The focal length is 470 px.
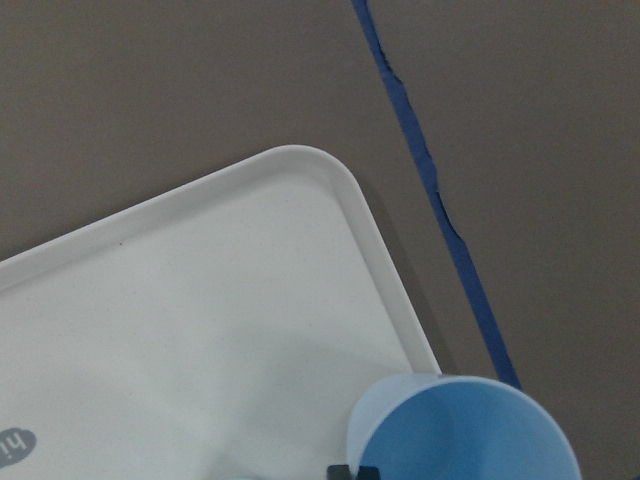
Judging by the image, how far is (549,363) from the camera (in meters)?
0.251

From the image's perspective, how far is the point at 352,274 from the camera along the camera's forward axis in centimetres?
24.0

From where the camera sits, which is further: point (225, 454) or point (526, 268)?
point (526, 268)

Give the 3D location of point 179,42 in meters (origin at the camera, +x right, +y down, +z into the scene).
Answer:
(-0.072, -0.103, 0.238)

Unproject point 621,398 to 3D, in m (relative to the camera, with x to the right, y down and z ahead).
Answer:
(0.165, 0.086, 0.254)

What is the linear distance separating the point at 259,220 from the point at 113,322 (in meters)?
0.087

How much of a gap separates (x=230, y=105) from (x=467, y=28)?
0.447 ft

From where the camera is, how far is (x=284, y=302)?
0.237 m

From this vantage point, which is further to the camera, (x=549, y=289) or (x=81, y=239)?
(x=549, y=289)

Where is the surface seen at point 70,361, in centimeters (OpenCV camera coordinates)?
(-12.1, 5.7, 22.4)

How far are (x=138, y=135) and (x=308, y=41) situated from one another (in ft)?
0.330

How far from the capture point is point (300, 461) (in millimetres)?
234

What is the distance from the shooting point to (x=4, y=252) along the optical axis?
8.83 inches

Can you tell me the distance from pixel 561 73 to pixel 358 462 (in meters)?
0.230

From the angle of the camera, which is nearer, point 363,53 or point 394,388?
point 394,388

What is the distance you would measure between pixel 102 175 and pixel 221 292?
0.272ft

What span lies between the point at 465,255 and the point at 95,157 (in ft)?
0.645

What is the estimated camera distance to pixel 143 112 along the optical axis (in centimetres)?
23.5

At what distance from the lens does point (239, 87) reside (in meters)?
0.240

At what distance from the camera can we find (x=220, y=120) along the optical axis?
0.239 m

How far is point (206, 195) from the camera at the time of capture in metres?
0.232
